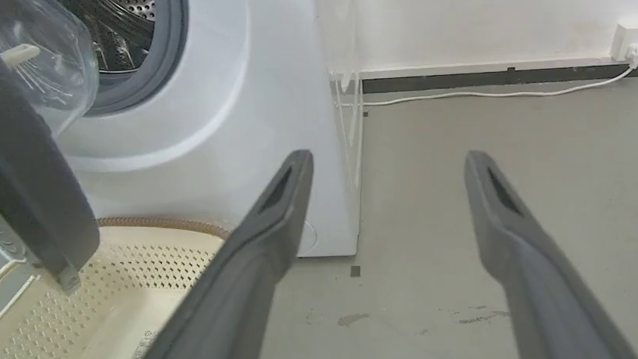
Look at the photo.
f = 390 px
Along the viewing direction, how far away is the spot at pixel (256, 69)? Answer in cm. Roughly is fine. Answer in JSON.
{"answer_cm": 41}

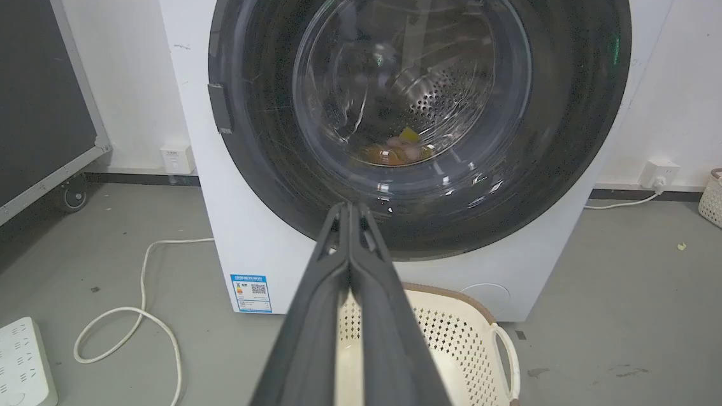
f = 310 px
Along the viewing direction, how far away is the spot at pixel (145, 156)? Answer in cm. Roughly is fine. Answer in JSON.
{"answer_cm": 106}

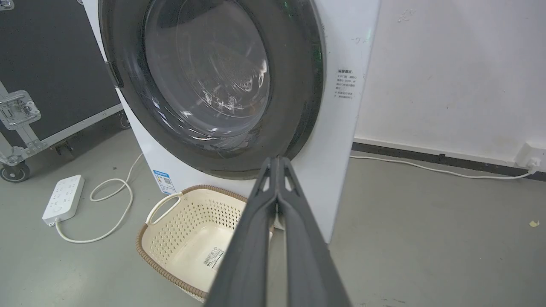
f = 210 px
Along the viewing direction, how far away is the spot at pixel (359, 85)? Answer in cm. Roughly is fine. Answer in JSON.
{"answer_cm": 32}

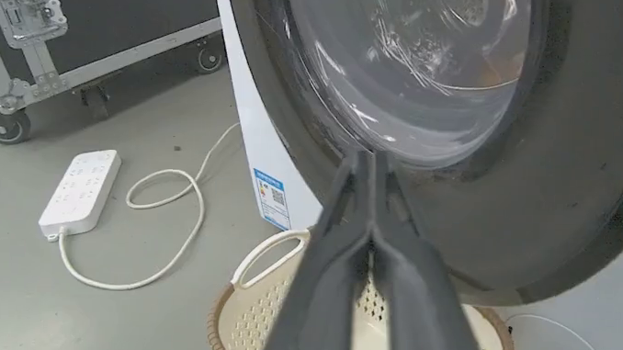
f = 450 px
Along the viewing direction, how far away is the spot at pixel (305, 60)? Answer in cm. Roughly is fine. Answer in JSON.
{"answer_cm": 50}

